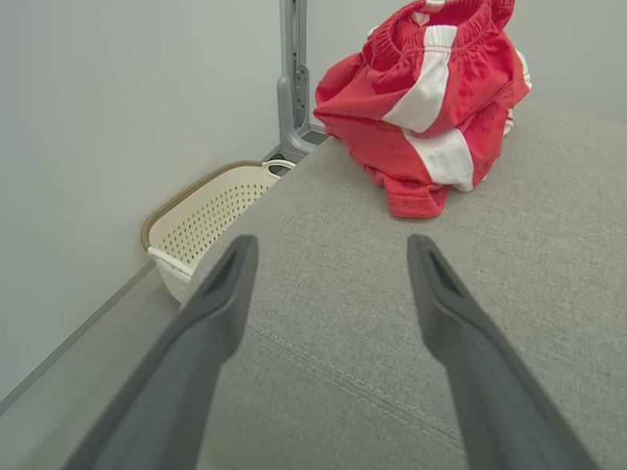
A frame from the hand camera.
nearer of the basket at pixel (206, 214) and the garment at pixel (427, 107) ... garment
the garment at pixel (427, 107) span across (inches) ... 6.1
